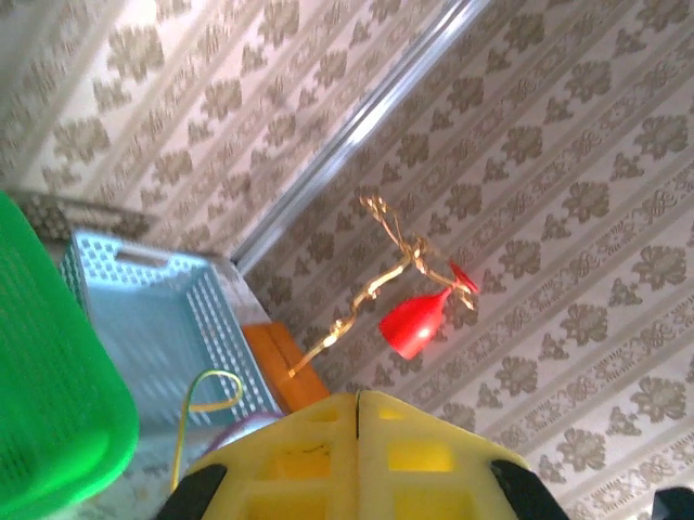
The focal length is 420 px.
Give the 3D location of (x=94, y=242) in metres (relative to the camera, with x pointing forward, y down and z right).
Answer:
(0.539, -0.024, -0.329)

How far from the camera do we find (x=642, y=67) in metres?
0.64

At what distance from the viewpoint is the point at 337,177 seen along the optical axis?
87.2 centimetres

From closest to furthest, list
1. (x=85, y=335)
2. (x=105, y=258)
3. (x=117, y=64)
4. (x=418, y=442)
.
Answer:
(x=418, y=442)
(x=85, y=335)
(x=117, y=64)
(x=105, y=258)

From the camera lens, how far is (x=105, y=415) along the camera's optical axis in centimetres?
37.5

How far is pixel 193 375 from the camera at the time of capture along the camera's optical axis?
59.5 centimetres

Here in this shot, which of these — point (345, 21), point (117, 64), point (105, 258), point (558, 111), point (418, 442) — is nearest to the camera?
point (418, 442)

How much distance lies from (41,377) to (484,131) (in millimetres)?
721

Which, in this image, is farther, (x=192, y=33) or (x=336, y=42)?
(x=336, y=42)

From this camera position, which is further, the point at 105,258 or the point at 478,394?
the point at 478,394

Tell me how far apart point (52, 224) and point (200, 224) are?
9.83 inches

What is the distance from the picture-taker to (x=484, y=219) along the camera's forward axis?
2.424 ft

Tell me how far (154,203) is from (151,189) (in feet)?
0.12

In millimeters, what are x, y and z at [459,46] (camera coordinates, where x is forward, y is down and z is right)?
(770, -395, 199)

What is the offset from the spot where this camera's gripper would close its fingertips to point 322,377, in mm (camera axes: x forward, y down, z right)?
(771, 205, -59)

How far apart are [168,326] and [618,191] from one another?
71.8 centimetres

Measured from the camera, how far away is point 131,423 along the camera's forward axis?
1.238 ft

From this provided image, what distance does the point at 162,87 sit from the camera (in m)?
0.55

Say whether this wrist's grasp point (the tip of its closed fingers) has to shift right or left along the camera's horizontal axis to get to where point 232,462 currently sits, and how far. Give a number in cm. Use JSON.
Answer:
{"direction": "left", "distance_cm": 2.0}

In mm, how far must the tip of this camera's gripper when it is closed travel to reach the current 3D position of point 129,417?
366

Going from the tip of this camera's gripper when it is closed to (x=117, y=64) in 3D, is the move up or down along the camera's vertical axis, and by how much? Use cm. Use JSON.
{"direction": "up", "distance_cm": 26.4}

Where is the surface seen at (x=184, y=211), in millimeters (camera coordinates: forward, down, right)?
(753, -88, -296)

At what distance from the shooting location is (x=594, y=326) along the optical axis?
0.66 m

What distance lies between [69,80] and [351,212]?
0.51 metres

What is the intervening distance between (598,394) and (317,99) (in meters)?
0.67

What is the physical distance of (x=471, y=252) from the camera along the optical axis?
29.36 inches

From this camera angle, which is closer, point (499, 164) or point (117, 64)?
point (117, 64)
